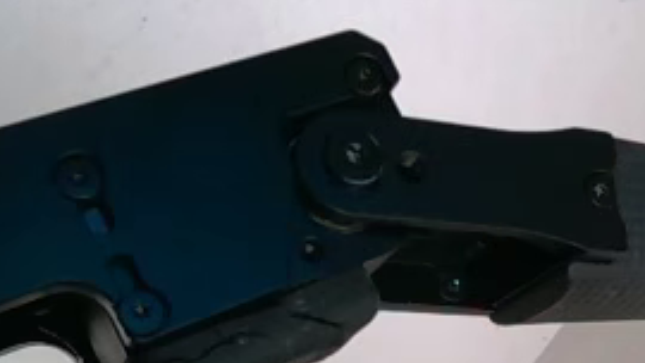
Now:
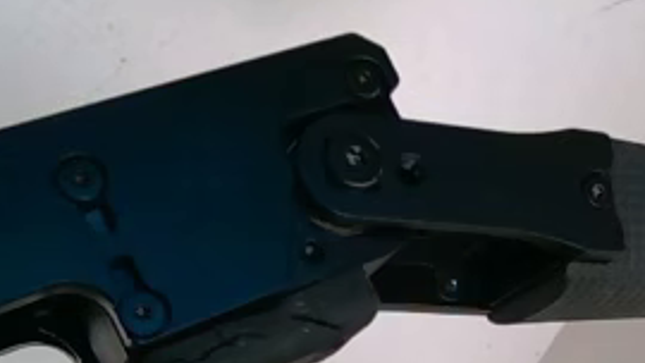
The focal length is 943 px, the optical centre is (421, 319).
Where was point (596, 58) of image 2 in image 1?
[619, 47]
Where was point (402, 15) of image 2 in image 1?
out of view
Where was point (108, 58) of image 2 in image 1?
[129, 17]
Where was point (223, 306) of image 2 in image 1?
on the gripper
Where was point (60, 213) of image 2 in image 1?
on the gripper
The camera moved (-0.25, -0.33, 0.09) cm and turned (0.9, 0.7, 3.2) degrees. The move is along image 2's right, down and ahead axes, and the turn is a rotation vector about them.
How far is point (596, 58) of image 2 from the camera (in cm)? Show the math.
In image 1: (619, 47)
Lens distortion: small
With the camera's turn undone = (619, 47) rotated by (-0.9, -0.7, -3.2) degrees = (591, 53)
Parallax in x = 591 - 596 = -5 px, too small to triangulate
Estimated depth ≈ 60.3 cm
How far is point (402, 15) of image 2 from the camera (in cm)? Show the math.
In image 1: out of view, so can't triangulate
Estimated depth ≈ 42.9 cm
